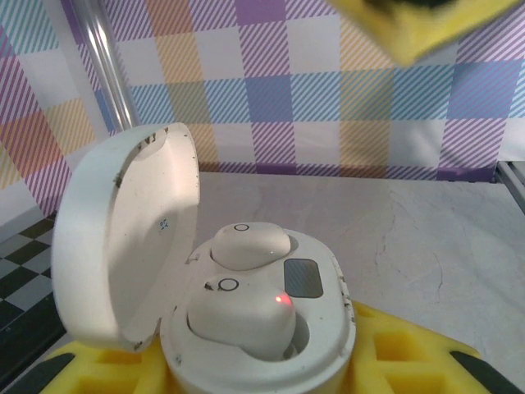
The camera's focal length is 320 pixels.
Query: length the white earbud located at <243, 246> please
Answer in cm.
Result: 2.0 cm
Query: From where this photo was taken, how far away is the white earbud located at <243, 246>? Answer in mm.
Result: 81 mm
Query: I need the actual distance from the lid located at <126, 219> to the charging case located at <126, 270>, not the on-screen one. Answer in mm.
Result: 10 mm
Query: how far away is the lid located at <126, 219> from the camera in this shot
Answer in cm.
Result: 6.3 cm
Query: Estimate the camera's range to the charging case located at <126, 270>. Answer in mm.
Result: 62 mm
